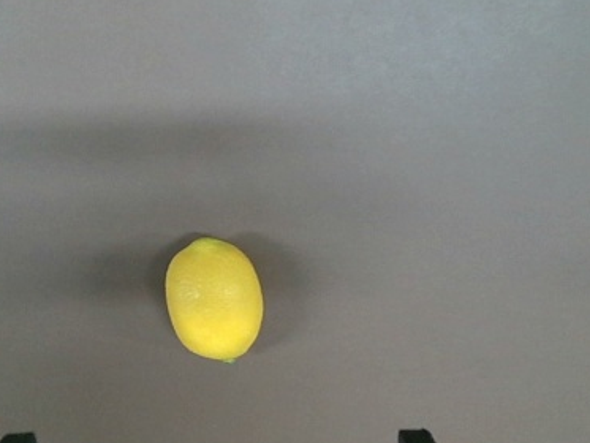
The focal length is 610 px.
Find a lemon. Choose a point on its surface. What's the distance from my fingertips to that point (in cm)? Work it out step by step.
Where the fingertips would meet: at (219, 439), depth ≈ 16.4 cm
Lemon: at (212, 296), depth ≈ 36.9 cm
Forward = object depth - fingertip depth = 36.9 - 16.4 = 20.5 cm
Right of the fingertips ≈ -1.8 cm
Down from the fingertips ≈ -1.1 cm
Straight-line distance = sqrt(forward^2 + right^2 + down^2) = sqrt(20.5^2 + (-1.8)^2 + (-1.1)^2) = 20.6 cm
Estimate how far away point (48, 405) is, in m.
0.470
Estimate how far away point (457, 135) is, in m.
0.415
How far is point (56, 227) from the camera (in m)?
0.447
